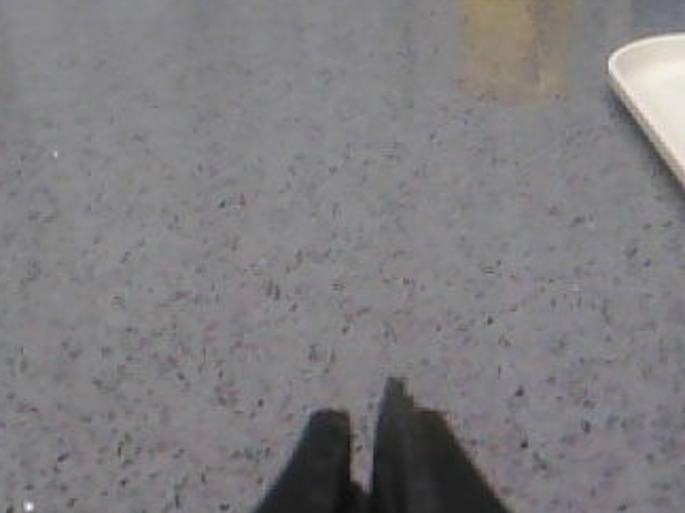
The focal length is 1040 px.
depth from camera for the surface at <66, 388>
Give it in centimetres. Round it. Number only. 28
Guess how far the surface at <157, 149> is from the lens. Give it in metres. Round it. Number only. 0.41
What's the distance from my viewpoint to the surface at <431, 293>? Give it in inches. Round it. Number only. 12
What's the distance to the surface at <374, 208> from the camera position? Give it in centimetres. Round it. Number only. 35
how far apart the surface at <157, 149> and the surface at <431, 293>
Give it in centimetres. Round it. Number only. 15
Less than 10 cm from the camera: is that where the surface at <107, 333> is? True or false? False.
